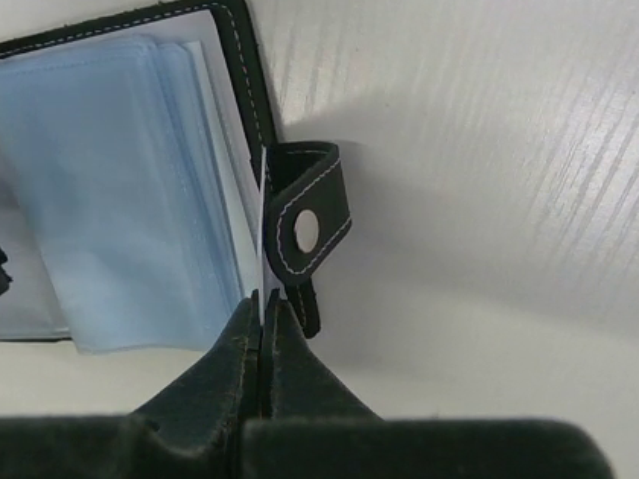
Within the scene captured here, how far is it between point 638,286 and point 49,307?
0.605ft

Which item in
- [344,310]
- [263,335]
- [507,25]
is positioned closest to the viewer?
[263,335]

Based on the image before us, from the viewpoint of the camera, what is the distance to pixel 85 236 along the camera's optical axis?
0.594 feet

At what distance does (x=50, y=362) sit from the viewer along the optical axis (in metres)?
0.231

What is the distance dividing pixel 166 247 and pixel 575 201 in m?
0.113

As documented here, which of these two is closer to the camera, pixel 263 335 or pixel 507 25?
pixel 263 335

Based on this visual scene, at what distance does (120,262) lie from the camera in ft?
0.599

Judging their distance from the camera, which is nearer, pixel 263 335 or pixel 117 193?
pixel 263 335

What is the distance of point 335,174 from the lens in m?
0.148

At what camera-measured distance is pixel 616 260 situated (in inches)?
6.18

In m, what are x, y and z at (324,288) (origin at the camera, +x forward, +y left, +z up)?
(0.183, -0.001, -0.015)

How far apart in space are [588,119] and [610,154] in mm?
11

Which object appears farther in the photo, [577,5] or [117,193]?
[117,193]

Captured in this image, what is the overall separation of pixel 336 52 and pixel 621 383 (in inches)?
4.83

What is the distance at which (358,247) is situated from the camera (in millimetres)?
173

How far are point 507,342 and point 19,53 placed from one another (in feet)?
0.542

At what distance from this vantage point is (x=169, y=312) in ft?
0.615

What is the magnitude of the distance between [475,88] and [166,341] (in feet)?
0.401

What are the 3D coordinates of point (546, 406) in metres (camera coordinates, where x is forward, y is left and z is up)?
(0.183, -0.068, -0.051)

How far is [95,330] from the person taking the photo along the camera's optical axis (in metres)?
0.198

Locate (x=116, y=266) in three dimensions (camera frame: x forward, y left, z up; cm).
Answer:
(18.4, 6.4, -0.9)

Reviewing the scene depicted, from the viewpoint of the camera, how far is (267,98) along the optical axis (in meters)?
0.158

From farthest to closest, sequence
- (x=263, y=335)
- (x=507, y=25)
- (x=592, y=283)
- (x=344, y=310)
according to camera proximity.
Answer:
(x=344, y=310) → (x=592, y=283) → (x=507, y=25) → (x=263, y=335)
